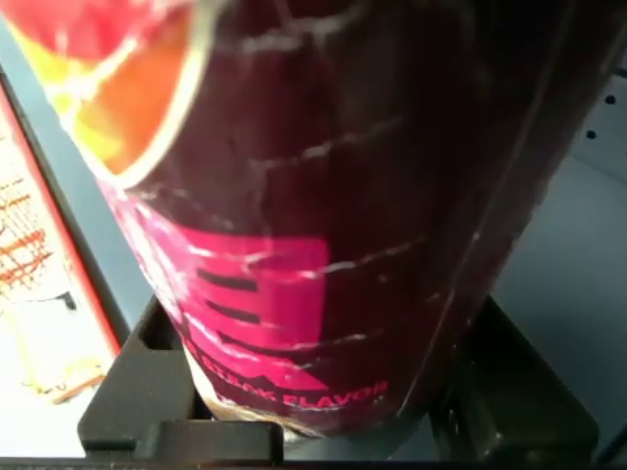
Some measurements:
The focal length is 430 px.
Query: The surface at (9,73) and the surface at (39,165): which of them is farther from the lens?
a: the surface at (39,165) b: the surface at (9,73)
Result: b: the surface at (9,73)
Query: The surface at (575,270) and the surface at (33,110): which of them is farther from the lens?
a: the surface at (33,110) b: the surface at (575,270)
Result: a: the surface at (33,110)
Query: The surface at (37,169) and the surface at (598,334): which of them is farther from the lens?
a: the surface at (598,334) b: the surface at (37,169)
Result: b: the surface at (37,169)
